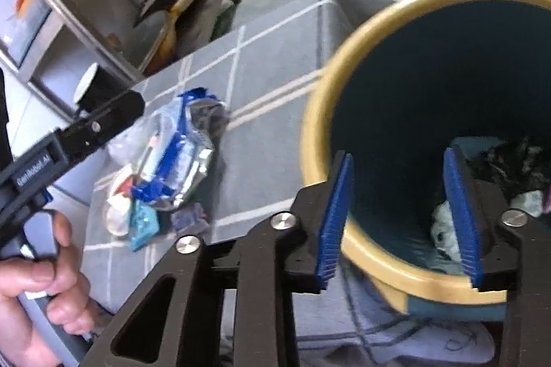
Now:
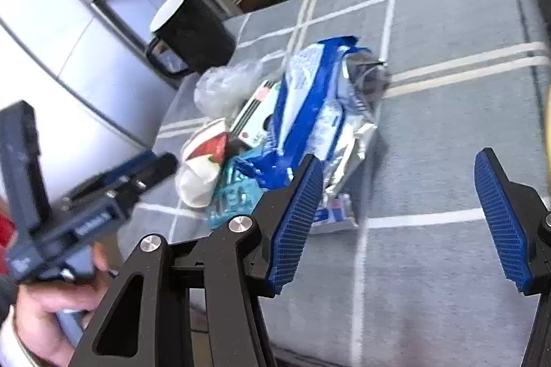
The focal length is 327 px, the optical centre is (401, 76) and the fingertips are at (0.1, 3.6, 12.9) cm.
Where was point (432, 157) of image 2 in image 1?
[251, 168]
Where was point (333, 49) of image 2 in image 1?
[186, 99]
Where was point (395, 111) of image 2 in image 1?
[231, 139]
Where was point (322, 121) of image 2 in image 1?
[183, 153]
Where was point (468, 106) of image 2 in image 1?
[275, 126]
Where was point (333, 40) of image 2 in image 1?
[187, 93]
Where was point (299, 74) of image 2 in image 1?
[166, 122]
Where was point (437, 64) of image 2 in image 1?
[259, 98]
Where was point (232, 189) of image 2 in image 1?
[139, 216]
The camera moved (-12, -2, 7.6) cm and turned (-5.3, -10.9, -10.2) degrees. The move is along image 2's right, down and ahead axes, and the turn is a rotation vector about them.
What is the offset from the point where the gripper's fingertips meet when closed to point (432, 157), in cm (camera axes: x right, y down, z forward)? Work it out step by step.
In image 1: (251, 168)
Lens distortion: too large to triangulate
Depth ≈ 23.1 cm
Right of the camera ≈ 2.2 cm
Down from the camera ≈ 5.9 cm
From the fingertips = (right, down, depth) - fingertips = (2.2, 5.9, 23.1) - (0.1, 3.6, 12.9) = (2.1, 2.3, 10.2) cm
Between the fingers? no
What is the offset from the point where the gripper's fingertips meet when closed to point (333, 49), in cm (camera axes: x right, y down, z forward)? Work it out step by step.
In image 1: (186, 99)
Lens distortion: too large to triangulate
Depth ≈ 27.5 cm
Right of the camera ≈ -5.9 cm
Down from the camera ≈ -2.4 cm
From the fingertips = (right, down, depth) - fingertips = (-5.9, -2.4, 27.5) - (0.1, 3.6, 12.9) = (-6.0, -6.0, 14.6) cm
Between the fingers? no
